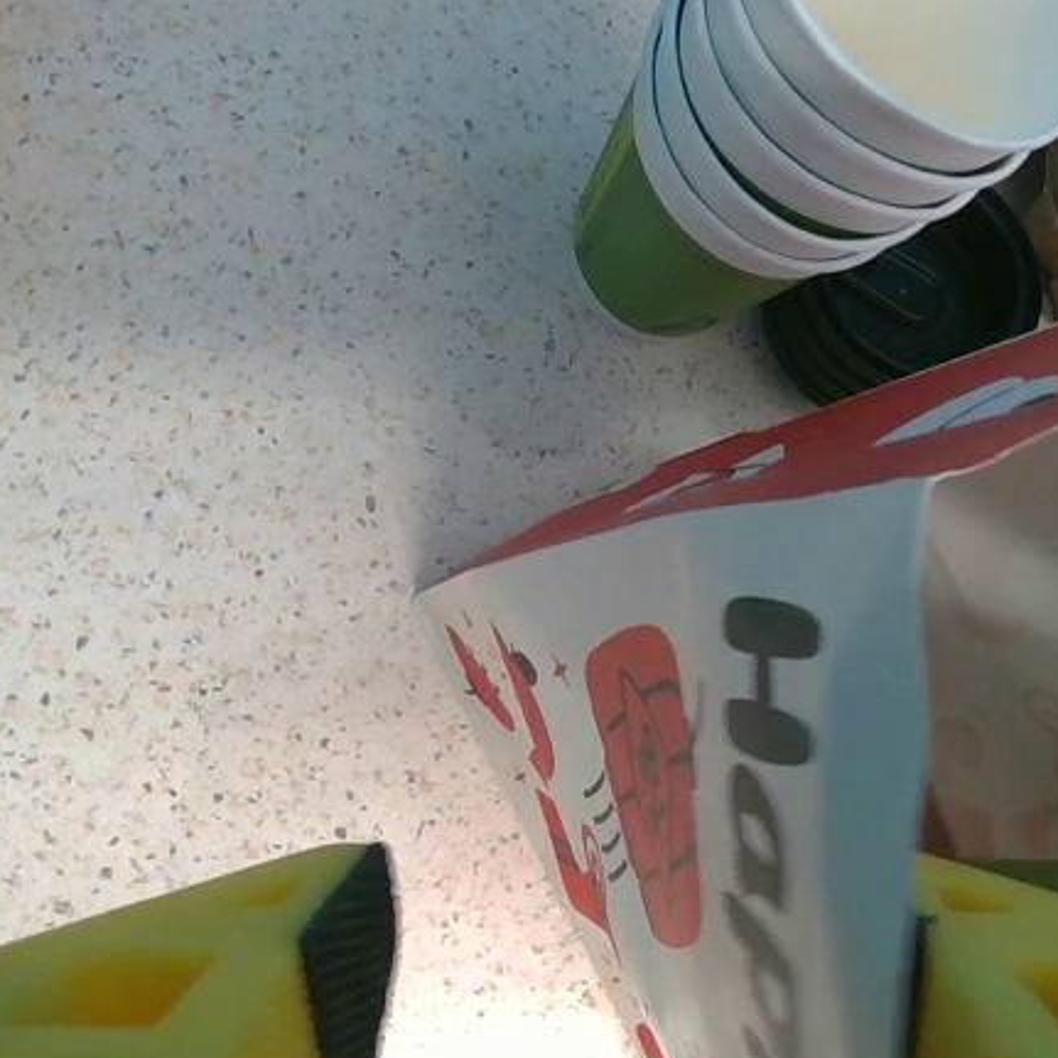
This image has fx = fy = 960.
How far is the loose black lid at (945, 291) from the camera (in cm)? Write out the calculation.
Real size ~ 9.7 cm
Edge pixels: (784, 371), (1033, 248)
Size in the image = sqrt((1033 - 784)**2 + (371 - 248)**2) = 278 px
Distance = focal length * real size / size in the image = 960 * 9.7 / 278 = 33.5 cm
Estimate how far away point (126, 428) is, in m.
0.293
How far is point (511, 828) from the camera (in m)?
0.316
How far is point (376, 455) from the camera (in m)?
0.317
